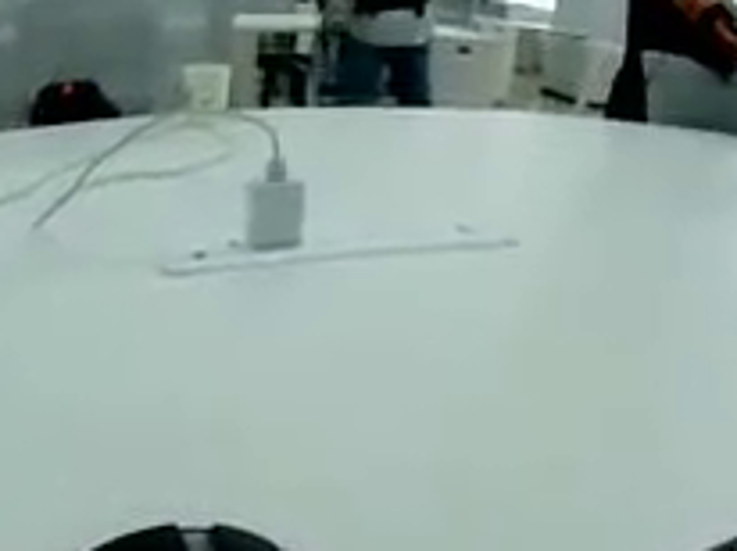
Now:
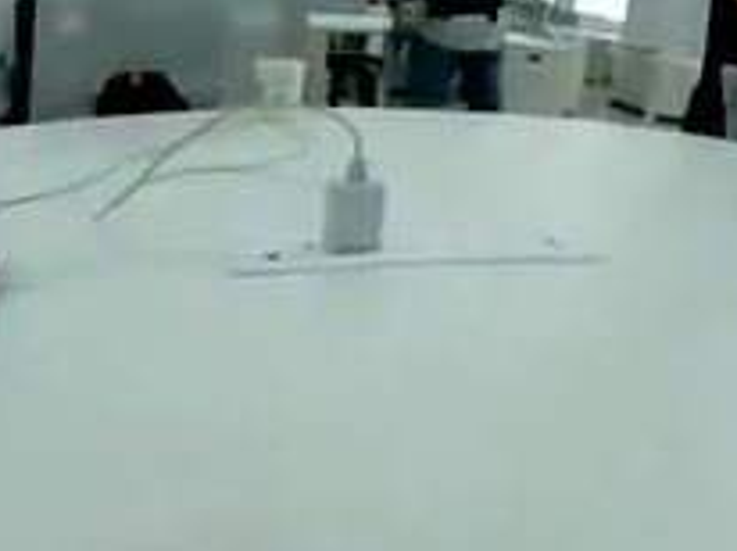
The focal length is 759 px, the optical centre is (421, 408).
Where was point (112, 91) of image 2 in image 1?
[45, 100]
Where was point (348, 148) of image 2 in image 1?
[268, 150]
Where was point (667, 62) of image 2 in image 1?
[596, 48]
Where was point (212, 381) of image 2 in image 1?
[147, 373]
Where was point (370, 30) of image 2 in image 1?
[299, 28]
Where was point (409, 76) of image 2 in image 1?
[338, 73]
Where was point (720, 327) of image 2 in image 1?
[631, 303]
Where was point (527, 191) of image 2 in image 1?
[447, 182]
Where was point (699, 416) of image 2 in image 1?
[605, 386]
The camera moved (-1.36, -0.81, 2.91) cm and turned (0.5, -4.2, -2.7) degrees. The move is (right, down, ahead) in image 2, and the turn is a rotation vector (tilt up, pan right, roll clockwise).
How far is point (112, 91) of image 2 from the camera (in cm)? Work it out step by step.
Match in image 1: (45, 100)
Lens distortion: too large to triangulate
Depth by eye ≈ 100.8 cm
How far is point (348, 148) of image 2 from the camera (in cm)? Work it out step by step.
Match in image 1: (268, 150)
Lens distortion: too large to triangulate
Depth by eye ≈ 85.8 cm
